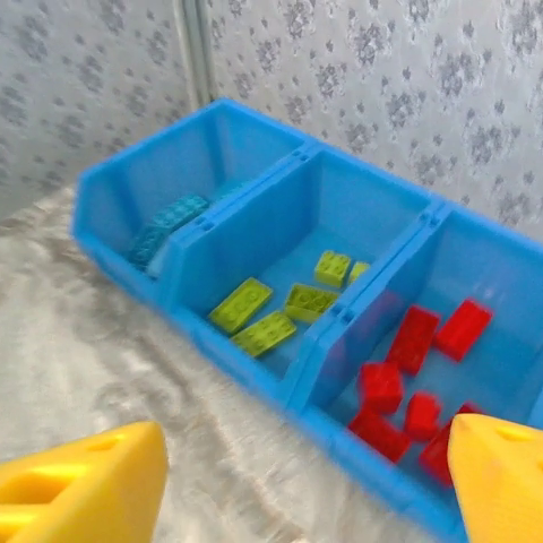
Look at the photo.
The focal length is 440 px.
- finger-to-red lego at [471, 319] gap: 0.385 m
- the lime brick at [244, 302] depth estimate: 0.460 m
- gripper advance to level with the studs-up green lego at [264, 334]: 0.300 m
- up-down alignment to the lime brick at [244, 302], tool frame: down by 0.153 m
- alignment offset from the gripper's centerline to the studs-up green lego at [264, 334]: left by 0.038 m / down by 0.170 m
